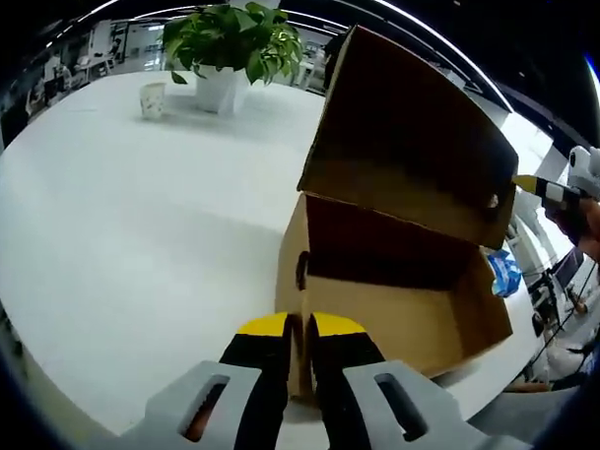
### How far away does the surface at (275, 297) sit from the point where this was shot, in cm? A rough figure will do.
20 cm

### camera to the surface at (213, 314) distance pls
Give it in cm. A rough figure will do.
17 cm

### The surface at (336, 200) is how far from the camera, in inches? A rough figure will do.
7 in

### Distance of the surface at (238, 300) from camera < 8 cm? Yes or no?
no

